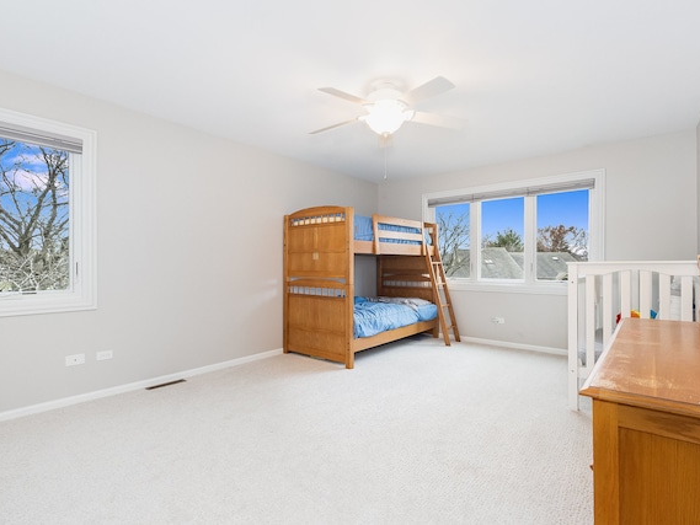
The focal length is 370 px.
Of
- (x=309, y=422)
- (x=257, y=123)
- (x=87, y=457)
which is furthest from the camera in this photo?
(x=257, y=123)

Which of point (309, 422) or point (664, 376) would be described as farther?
point (309, 422)

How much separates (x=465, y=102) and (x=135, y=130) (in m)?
2.81

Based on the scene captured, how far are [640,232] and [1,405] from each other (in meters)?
5.76

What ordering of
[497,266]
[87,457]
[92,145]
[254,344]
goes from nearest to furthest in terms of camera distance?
[87,457]
[92,145]
[254,344]
[497,266]

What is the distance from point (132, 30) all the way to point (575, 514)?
10.8ft

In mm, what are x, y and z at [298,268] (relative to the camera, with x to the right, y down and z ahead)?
(-609, 73, 4435)

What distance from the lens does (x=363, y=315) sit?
4.16m

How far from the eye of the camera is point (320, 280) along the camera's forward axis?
419cm

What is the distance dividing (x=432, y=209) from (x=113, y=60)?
4156 millimetres

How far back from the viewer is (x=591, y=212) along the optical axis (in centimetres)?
424

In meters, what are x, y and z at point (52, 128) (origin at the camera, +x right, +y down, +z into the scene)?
(-2.23, -1.00, 2.81)

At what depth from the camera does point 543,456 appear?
6.79ft

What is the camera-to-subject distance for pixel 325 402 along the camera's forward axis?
9.52 ft

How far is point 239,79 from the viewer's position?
269 cm

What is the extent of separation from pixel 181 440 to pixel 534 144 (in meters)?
4.25

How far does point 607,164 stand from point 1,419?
19.1 feet

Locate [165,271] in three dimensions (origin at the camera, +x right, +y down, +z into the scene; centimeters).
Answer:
(-170, 8, 346)

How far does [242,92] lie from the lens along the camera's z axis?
2.90m

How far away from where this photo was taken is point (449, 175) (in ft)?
17.3

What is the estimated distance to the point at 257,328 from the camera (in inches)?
167

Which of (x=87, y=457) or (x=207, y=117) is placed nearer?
(x=87, y=457)

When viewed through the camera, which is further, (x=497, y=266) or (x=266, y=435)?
(x=497, y=266)
